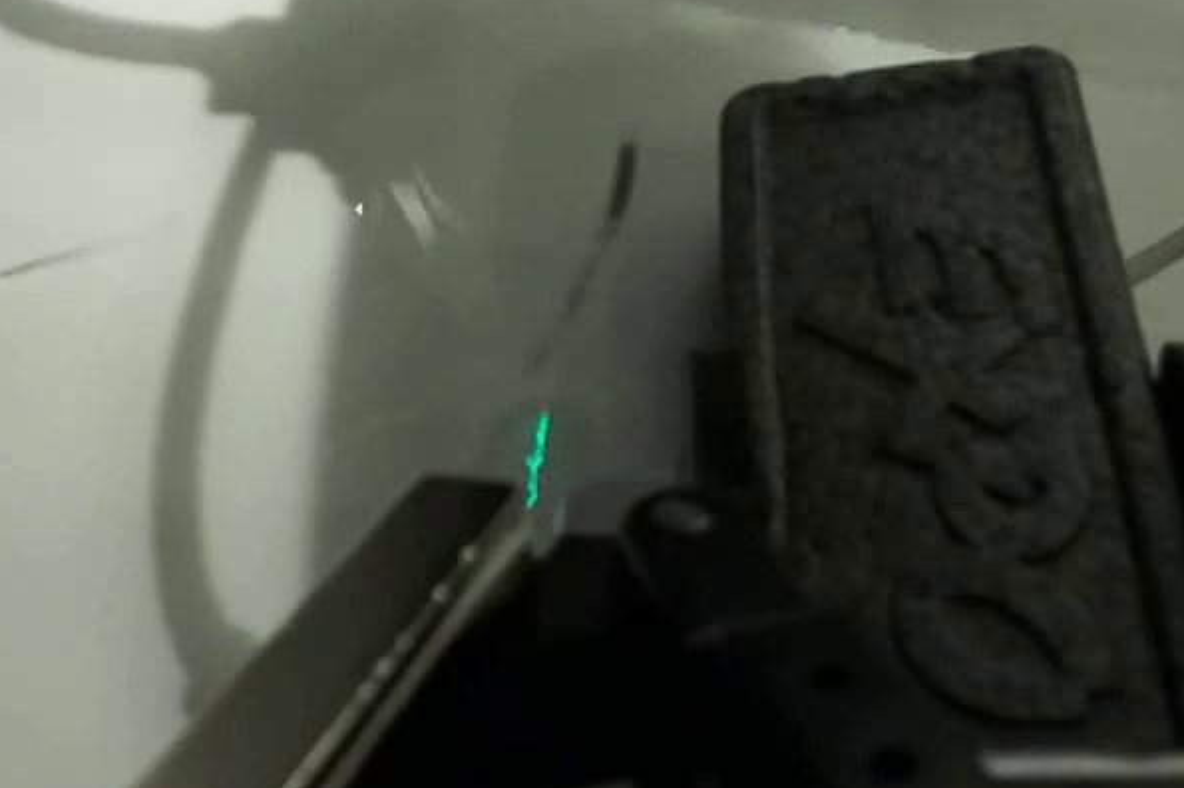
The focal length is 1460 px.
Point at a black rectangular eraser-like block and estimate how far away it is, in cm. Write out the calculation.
Position in the image: (974, 506)
Edge pixels: (760, 478), (1147, 377)
Apparent size = sqrt((1147 - 760)^2 + (478 - 377)^2) = 400 px
Actual size ≈ 4.1 cm
Distance = focal length * actual size / apparent size = 1460 * 4.1 / 400 = 15.0 cm
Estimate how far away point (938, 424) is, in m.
0.147
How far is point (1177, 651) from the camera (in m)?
0.132
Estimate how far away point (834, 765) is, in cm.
8.7
